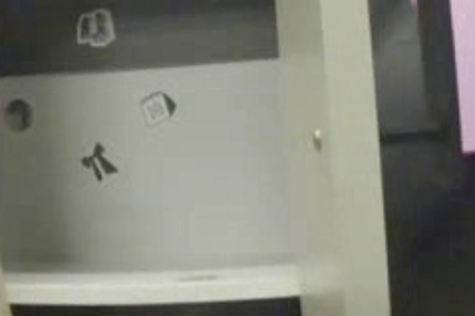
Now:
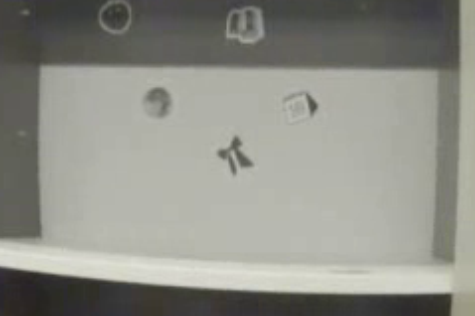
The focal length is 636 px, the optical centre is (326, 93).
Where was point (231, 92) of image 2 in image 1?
[89, 98]
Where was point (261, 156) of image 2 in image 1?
[124, 161]
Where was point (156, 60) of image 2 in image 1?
[14, 71]
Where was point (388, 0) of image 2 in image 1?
out of view
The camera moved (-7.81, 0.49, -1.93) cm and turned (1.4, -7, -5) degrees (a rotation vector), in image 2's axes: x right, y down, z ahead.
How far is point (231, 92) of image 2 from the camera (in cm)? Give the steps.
Match in image 1: (89, 98)
Lens distortion: too large to triangulate
Estimated depth ≈ 77.4 cm
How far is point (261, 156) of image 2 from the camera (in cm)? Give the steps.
Match in image 1: (124, 161)
Lens distortion: too large to triangulate
Estimated depth ≈ 77.2 cm
